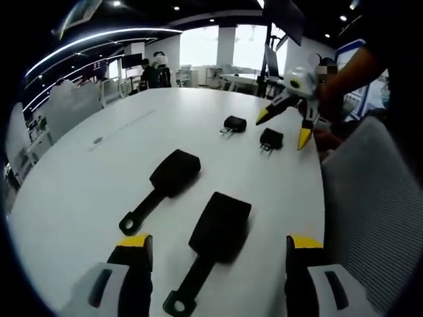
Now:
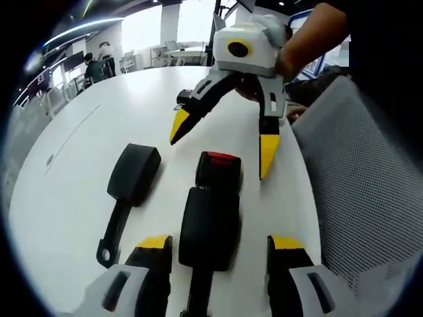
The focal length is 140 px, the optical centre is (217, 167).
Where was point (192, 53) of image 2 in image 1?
[245, 80]
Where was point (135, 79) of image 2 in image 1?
[189, 94]
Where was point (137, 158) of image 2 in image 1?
[181, 162]
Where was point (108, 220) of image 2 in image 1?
[141, 200]
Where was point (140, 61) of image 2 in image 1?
[196, 77]
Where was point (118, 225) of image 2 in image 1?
[149, 206]
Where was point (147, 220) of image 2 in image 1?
[175, 209]
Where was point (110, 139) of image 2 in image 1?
[161, 141]
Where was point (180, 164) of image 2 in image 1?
[216, 174]
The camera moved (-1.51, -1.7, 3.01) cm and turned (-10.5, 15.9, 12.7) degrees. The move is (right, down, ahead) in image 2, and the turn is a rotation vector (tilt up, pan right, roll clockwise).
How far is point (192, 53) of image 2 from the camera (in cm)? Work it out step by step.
Same point in image 1: (245, 80)
Lens distortion: too large to triangulate
Depth ≈ 144.0 cm
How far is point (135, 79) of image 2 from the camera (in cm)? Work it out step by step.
Same point in image 1: (189, 94)
Lens distortion: too large to triangulate
Depth ≈ 44.1 cm
